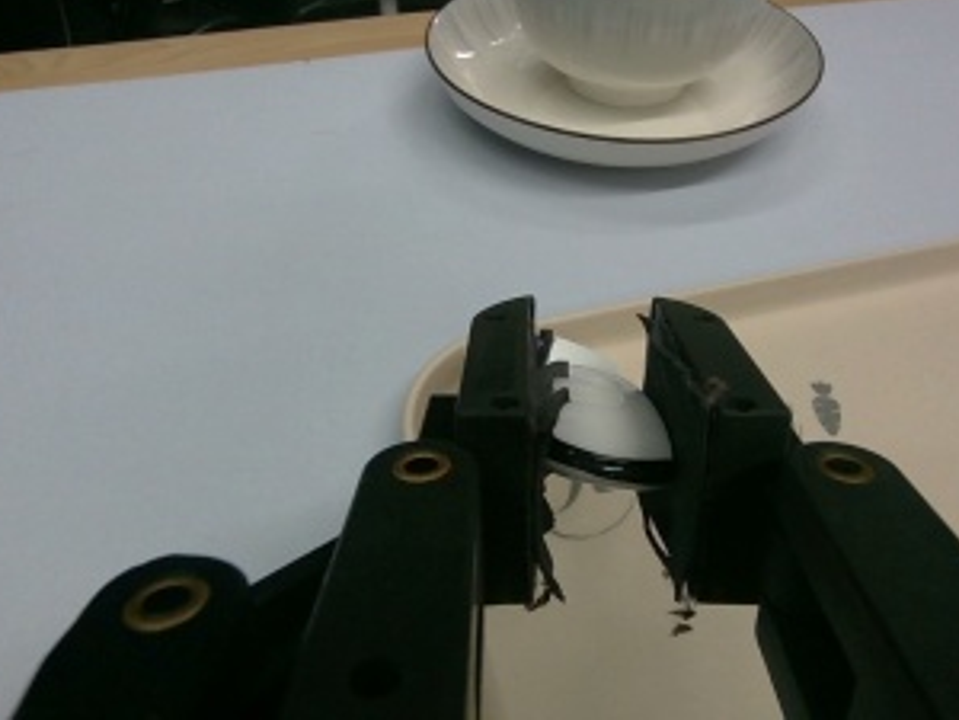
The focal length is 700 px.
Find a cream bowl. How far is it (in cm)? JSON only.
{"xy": [637, 17], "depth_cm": 26.2}
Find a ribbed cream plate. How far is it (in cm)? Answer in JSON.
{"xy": [509, 91], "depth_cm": 33.2}
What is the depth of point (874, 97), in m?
0.350
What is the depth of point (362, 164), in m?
0.303
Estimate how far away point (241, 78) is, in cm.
35.4
